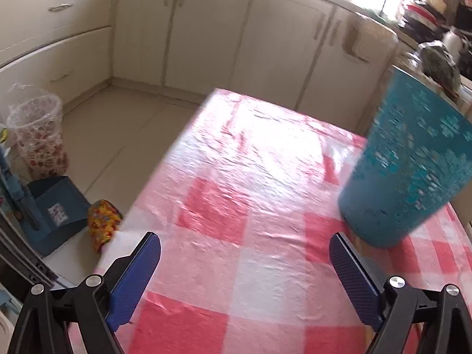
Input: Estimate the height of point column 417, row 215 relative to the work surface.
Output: 2.4 inches
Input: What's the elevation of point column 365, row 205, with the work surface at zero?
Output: 1.3 inches
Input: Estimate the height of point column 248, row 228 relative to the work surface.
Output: 0.0 inches
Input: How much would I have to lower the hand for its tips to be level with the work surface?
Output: 1.5 inches
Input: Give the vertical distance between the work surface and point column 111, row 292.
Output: 2.6 inches
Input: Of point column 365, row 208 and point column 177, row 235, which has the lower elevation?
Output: Point column 177, row 235
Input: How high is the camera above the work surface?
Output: 5.9 inches
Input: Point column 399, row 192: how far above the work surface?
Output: 2.7 inches
